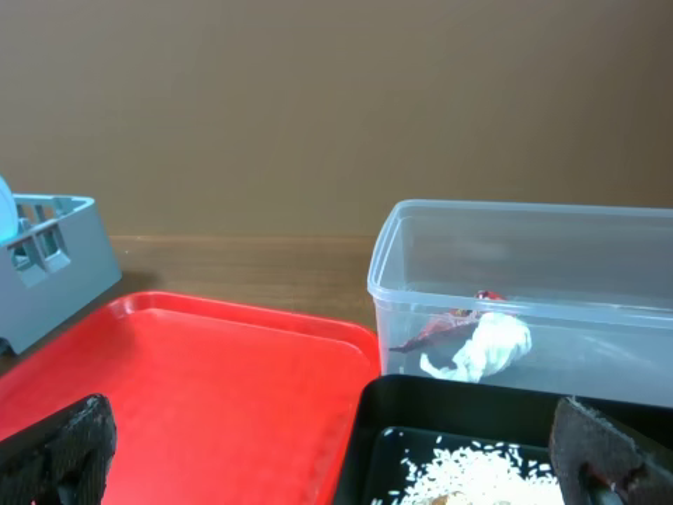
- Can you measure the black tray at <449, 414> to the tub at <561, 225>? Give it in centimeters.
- roughly 21.2 centimetres
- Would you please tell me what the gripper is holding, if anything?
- The gripper does not appear to be holding anything, as its dark fingers are spread wide apart.
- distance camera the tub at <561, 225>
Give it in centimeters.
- roughly 41.6 centimetres
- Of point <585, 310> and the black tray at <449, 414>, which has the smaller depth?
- point <585, 310>
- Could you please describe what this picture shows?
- A gripper's two dark fingers reach over a wooden table with a red tray, a black tray of white rice-like grains, a clear plastic container and a grey-blue slotted rack, in front of a plain brown wall.
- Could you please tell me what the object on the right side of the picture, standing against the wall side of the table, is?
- It is a clear plastic container with a crumpled white item and something red inside.
